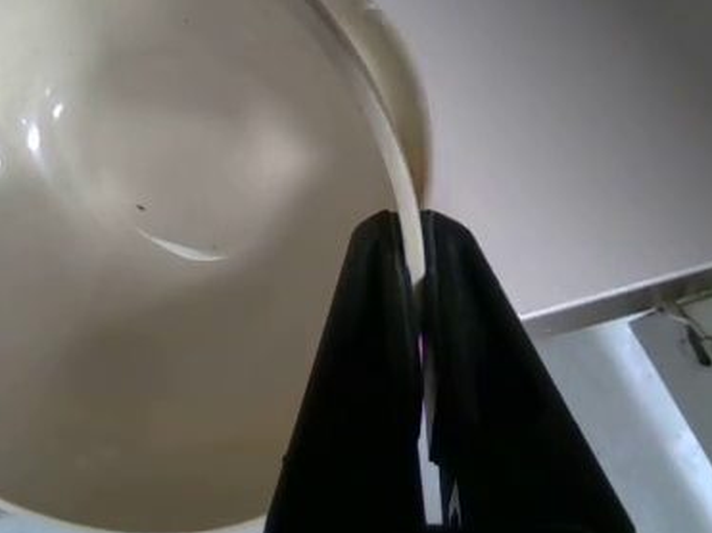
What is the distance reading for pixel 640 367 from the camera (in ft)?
1.931

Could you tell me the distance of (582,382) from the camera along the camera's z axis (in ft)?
1.952

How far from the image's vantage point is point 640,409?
22.88 inches

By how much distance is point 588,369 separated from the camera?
0.596m

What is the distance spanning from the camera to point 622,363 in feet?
1.935

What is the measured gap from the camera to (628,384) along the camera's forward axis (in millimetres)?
586

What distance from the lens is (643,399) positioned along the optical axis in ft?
1.910

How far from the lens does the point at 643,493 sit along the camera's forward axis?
57.1 centimetres

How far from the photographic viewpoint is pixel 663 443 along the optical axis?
0.574 m
